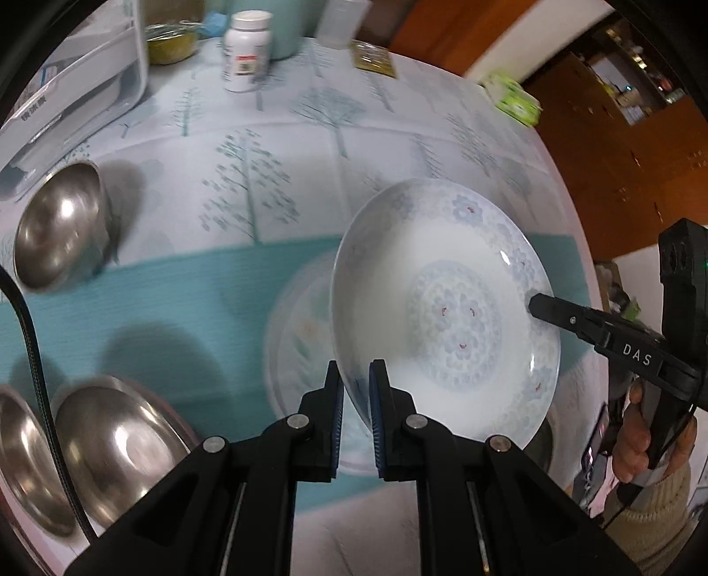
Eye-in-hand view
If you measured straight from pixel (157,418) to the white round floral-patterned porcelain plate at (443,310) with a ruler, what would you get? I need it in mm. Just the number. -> 189
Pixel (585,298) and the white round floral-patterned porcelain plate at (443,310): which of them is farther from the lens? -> pixel (585,298)
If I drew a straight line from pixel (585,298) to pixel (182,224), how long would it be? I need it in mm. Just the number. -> 648
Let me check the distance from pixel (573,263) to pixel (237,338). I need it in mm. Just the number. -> 563
